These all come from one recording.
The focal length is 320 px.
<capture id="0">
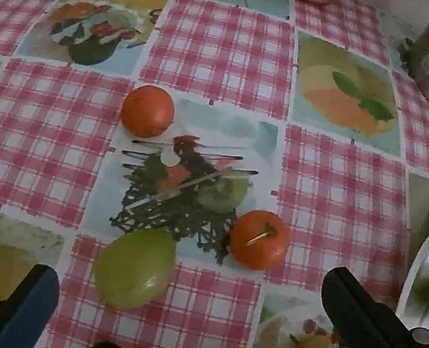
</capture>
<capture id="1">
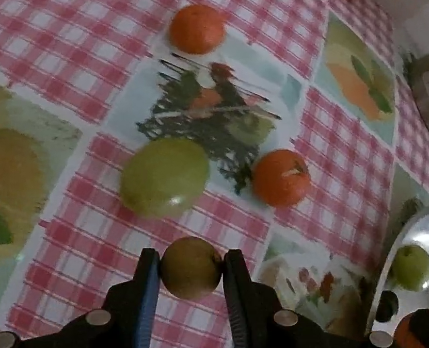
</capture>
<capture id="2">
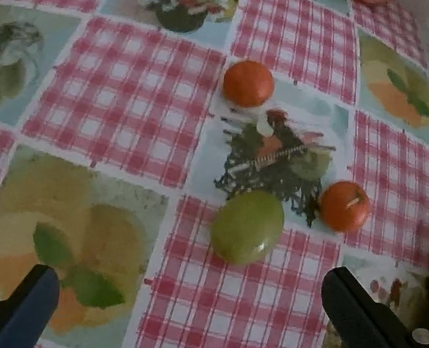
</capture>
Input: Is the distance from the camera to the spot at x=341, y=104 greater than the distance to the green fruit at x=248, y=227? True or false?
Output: True
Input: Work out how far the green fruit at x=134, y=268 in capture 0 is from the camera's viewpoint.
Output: About 6.1 in
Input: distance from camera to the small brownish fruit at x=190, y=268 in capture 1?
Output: About 4.1 in
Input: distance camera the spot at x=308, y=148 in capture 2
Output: About 9.3 in
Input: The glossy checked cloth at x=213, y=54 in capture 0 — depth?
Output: About 10.1 in
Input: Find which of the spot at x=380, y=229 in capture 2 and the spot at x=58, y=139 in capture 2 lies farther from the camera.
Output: The spot at x=380, y=229 in capture 2
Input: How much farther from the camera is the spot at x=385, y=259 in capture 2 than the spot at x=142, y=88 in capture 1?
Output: 1.4 in
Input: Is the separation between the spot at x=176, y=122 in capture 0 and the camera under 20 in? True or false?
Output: True
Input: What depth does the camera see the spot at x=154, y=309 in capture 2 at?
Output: About 7.0 in
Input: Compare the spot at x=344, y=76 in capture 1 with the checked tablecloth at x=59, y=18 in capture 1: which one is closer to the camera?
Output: The checked tablecloth at x=59, y=18 in capture 1
